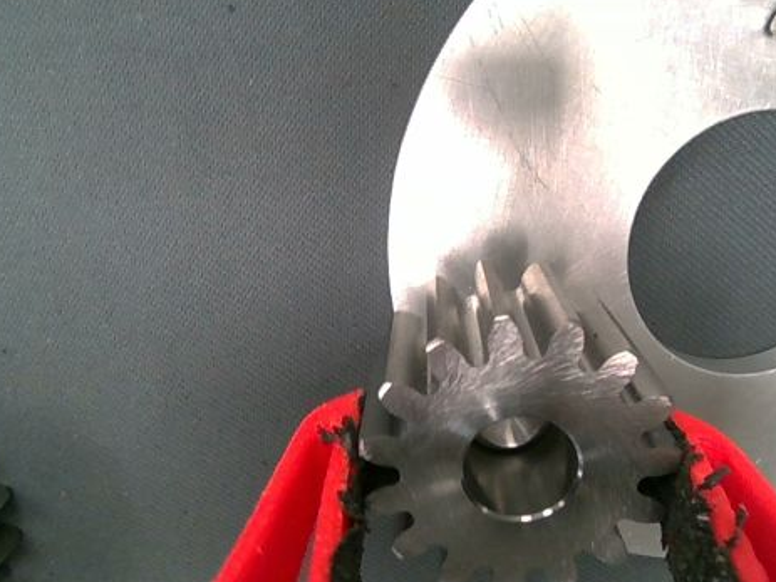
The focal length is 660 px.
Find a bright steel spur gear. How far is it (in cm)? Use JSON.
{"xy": [528, 443], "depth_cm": 9.4}
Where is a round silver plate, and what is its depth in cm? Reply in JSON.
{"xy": [614, 41], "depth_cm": 11.2}
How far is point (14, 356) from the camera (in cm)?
12.7
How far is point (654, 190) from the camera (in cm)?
12.6
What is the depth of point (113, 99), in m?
0.115
